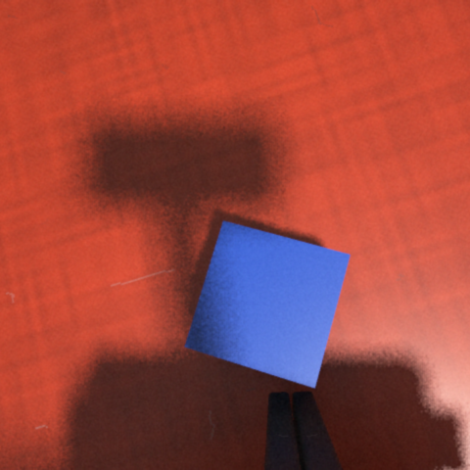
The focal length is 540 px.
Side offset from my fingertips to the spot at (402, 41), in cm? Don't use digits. right four centimetres
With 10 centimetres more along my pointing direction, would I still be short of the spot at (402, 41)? no
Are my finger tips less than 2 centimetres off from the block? no
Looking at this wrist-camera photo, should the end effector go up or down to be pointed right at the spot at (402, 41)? up
